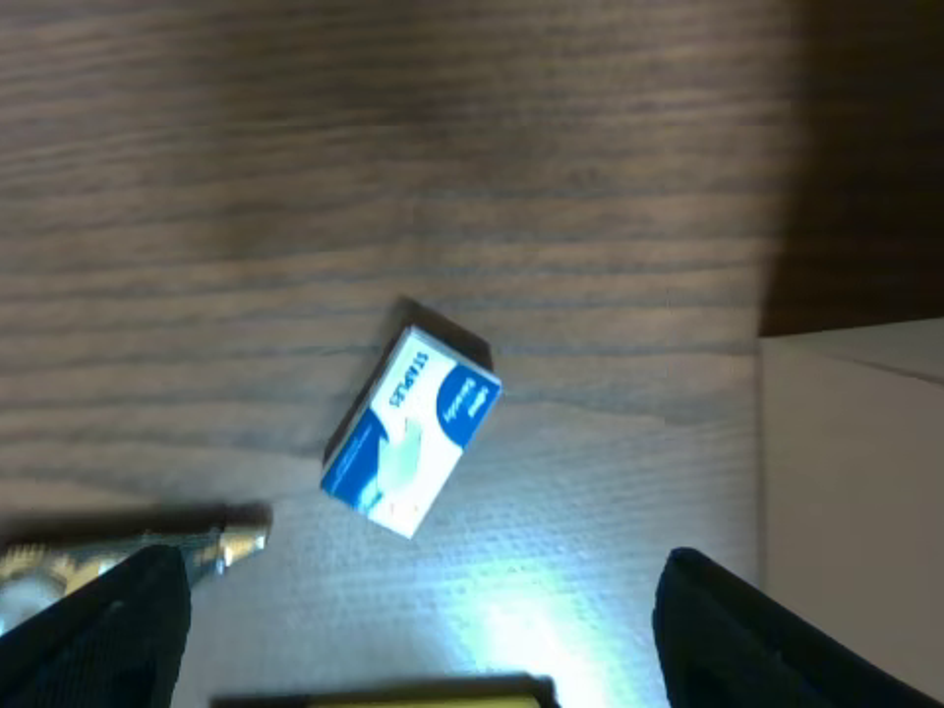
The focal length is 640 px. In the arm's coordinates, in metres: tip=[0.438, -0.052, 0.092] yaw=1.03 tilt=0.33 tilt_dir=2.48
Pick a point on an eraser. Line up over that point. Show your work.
Eraser: at (433, 394)
Going straight down, the gripper lands at: (402, 436)
Offset right in the picture ≈ 0.009 m
Offset up in the picture ≈ 0.012 m
Picture right, in the arm's axes = (cos(yaw), sin(yaw)) = (cos(1.03), sin(1.03)) = (0.515, 0.857)
Picture up, in the arm's axes = (-sin(yaw), cos(yaw)) = (-0.857, 0.515)
Move = offset right * picture right + offset up * picture up = 0.009 * (0.515, 0.857) + 0.012 * (-0.857, 0.515) = (-0.006, 0.014) m
Target = tip + move = (0.438, -0.052) + (-0.006, 0.014) = (0.432, -0.038) m
Length of the move = sqrt((-0.006)^2 + 0.014^2) = 0.015 m
Lined up already (within 0.02 m)? 0.015 < 0.02, so yes
